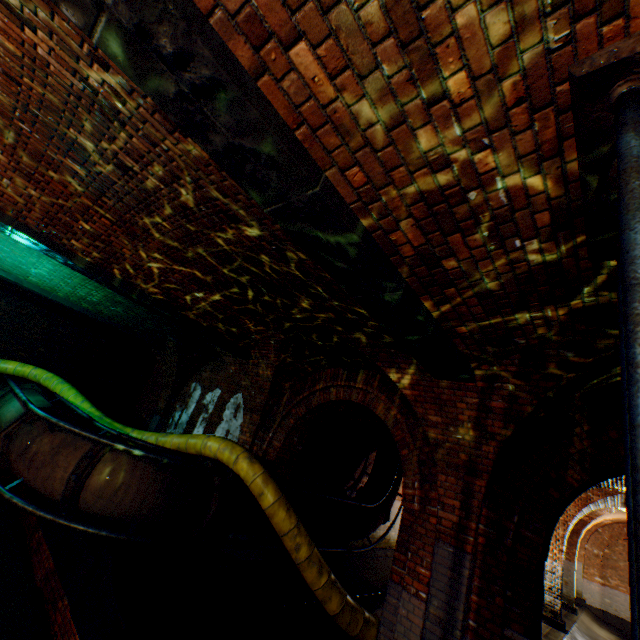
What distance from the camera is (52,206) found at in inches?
171

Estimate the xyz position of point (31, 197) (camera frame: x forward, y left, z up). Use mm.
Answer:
(4262, 3842, 1631)

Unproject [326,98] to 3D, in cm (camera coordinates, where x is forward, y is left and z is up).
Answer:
(175, -4, 121)

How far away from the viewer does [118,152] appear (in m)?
3.10

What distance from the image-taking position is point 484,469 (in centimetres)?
441

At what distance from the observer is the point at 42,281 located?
839cm

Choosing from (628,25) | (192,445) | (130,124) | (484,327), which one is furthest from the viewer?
(192,445)

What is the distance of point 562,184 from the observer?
196cm

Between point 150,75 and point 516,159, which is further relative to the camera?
point 516,159

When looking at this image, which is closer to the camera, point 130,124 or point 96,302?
point 130,124

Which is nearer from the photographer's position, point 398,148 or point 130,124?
point 398,148

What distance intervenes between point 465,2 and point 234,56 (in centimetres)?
109

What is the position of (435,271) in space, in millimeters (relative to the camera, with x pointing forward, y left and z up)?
(2791, -1007, 423)

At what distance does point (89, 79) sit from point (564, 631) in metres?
16.9

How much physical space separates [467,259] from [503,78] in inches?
51.2

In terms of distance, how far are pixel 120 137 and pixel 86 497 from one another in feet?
15.6

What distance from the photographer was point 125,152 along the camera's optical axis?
3041 mm

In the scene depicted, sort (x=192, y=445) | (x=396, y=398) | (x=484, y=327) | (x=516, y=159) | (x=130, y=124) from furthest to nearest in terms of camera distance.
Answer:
1. (x=192, y=445)
2. (x=396, y=398)
3. (x=484, y=327)
4. (x=130, y=124)
5. (x=516, y=159)

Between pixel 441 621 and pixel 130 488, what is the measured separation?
4.58m

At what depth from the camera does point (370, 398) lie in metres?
6.51

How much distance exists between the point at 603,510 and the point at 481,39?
18.7 m

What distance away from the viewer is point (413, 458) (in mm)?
5297

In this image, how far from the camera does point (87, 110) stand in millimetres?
2676
